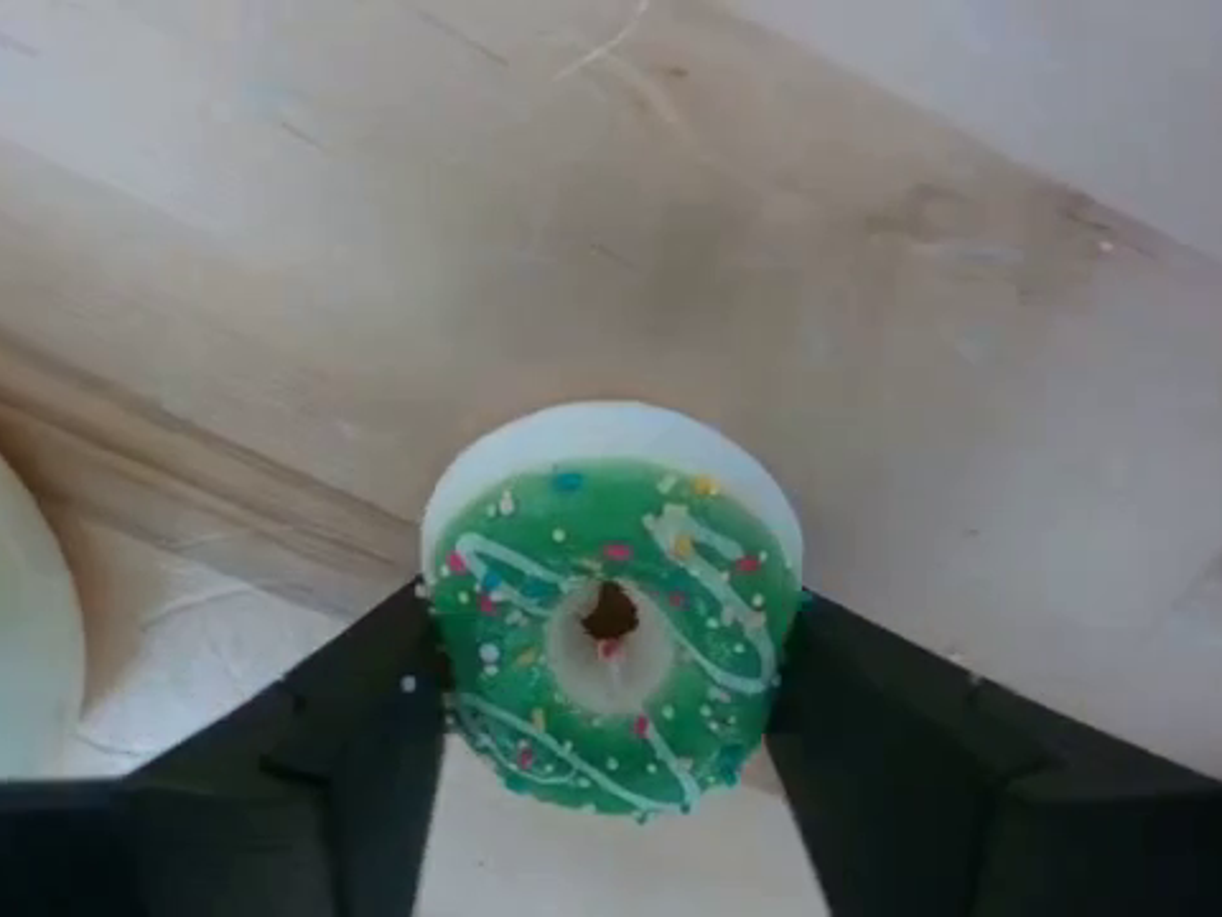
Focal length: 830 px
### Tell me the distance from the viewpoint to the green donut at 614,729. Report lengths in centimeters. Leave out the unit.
8.8

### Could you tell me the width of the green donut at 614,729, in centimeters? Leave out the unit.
3.7

